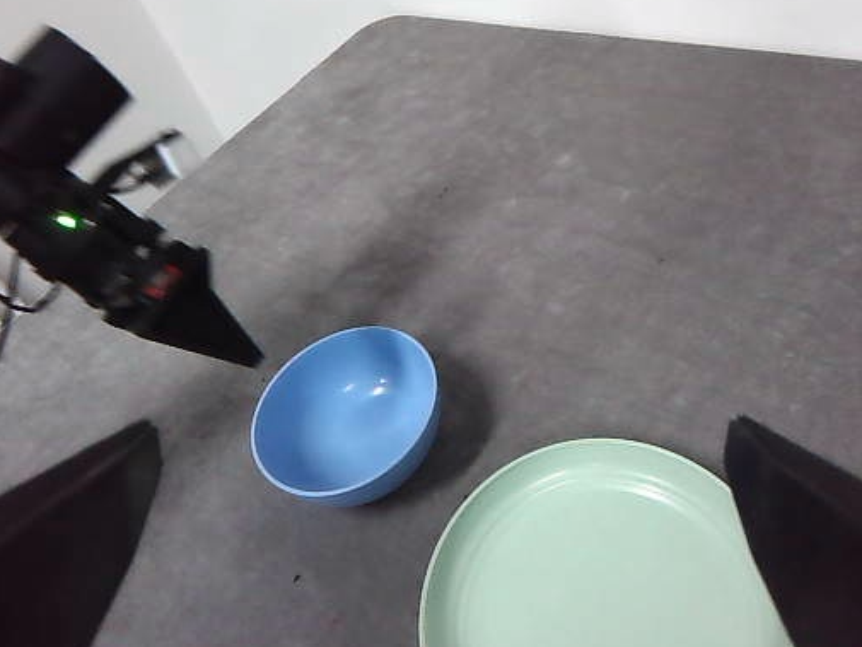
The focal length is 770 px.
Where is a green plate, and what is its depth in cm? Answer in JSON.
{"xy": [596, 555], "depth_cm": 45.3}
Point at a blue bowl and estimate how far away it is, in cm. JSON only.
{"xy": [347, 415], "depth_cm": 57.1}
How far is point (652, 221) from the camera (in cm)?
63.8
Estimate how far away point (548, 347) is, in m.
0.578
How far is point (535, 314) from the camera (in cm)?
60.4
